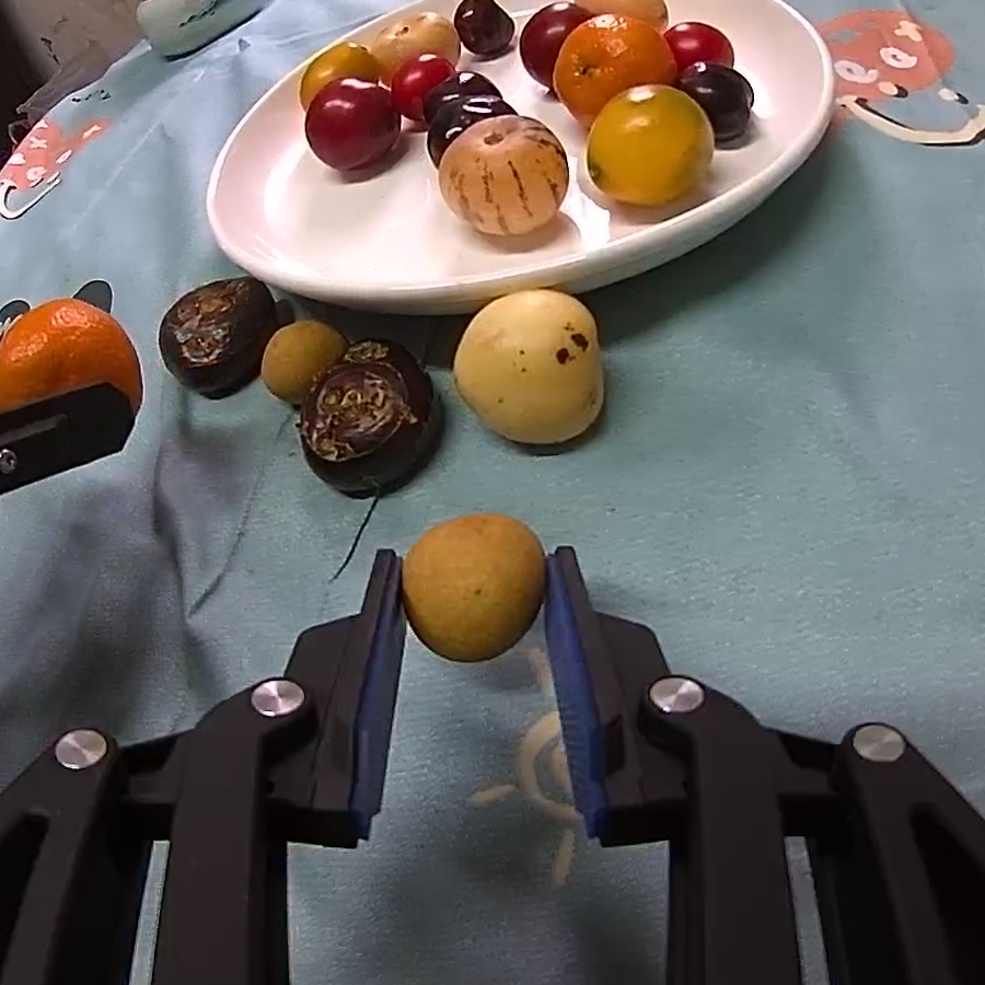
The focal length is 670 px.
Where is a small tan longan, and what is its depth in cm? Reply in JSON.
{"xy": [475, 586], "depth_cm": 10.8}
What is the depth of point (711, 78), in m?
0.209
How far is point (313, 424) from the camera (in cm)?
18.0
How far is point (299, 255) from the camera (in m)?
0.243
